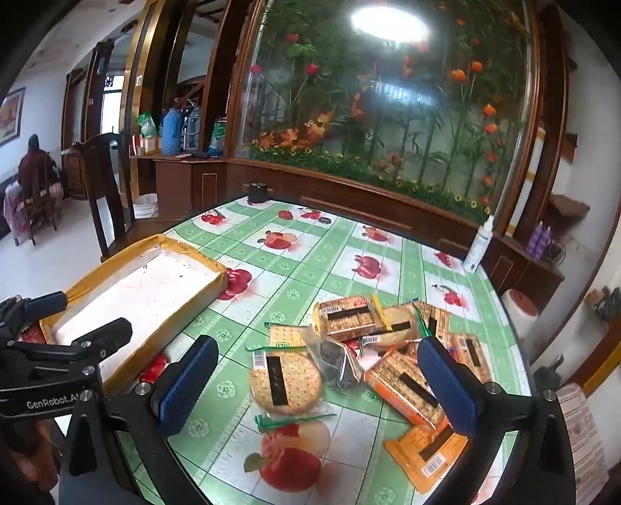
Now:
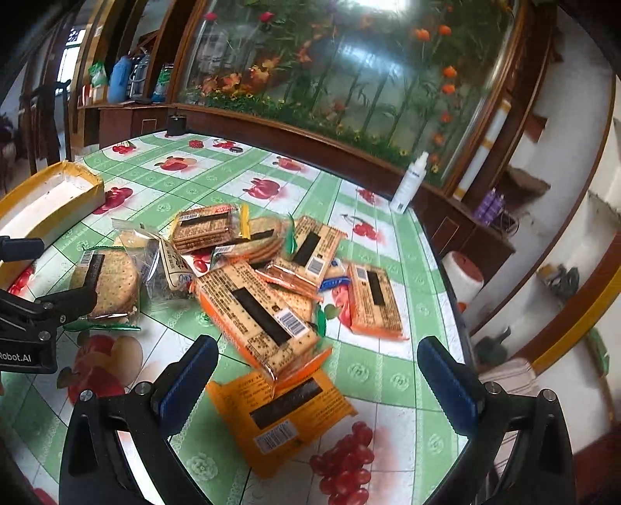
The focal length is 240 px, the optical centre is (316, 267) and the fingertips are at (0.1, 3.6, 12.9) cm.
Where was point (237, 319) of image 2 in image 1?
[407, 396]
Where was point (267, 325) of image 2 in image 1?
[424, 396]
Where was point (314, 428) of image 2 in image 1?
[453, 455]
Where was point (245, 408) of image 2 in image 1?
[415, 451]
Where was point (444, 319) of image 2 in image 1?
[516, 366]
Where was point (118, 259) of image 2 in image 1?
[294, 360]
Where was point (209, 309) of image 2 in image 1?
[385, 392]
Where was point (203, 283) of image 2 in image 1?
[378, 374]
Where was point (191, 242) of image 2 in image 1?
[344, 335]
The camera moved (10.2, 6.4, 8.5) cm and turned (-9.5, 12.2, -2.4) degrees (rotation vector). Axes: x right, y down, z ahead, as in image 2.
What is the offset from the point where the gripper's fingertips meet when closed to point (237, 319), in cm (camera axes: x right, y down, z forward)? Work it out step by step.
Match in image 1: (407, 396)
Lens distortion: too large to triangulate
Depth by eye ≈ 16.9 cm
Right of the camera ≈ -5.9 cm
Down from the camera ≈ 3.8 cm
From the fingertips = (right, down, depth) - fingertips = (-5.9, 3.8, 16.9) - (0.1, 3.6, 12.9) = (-6.0, 0.2, 4.0) cm
Between the fingers? no
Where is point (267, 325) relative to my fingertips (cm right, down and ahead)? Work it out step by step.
Match in image 1: (424, 396)
Lens distortion: too large to triangulate
Depth by eye ≈ 17.5 cm
Right of the camera ≈ -3.7 cm
Down from the camera ≈ 4.4 cm
From the fingertips = (right, down, depth) - fingertips = (-3.7, 4.4, 17.5) - (0.1, 3.6, 12.9) = (-3.8, 0.8, 4.6) cm
Between the fingers? no
